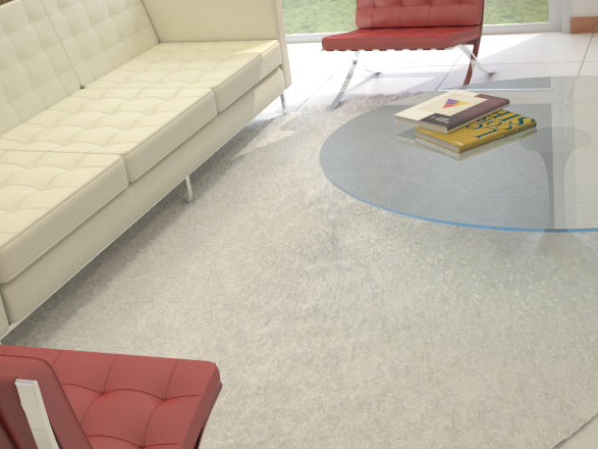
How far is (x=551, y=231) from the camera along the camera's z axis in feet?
8.15

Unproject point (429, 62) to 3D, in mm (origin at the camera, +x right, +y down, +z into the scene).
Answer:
(773, -963, 5420)

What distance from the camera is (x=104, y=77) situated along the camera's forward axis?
441 cm

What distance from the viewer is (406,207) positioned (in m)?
2.71

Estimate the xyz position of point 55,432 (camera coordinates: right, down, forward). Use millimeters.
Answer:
(-395, 336, 1451)

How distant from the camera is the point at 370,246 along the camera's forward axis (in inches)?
133

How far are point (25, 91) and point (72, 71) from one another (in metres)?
0.35

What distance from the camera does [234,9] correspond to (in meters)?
4.67

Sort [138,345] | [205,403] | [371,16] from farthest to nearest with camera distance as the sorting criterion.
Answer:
[371,16], [138,345], [205,403]

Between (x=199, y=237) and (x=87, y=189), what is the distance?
63 centimetres

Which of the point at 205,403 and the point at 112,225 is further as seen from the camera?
the point at 112,225

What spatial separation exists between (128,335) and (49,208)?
50 centimetres

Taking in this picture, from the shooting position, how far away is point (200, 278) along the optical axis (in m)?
3.32

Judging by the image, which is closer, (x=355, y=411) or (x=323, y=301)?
(x=355, y=411)

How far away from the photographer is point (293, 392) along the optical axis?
262 centimetres

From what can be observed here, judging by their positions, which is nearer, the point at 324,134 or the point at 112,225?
the point at 112,225

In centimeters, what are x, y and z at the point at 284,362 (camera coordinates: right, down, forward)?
(-5, 42, 276)

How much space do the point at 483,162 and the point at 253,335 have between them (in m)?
0.92

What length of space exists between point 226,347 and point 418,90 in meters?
2.53

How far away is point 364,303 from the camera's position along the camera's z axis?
9.92 feet

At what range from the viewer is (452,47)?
4412 millimetres

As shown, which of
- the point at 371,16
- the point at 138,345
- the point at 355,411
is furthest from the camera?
the point at 371,16

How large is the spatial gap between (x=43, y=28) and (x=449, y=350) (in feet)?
8.23
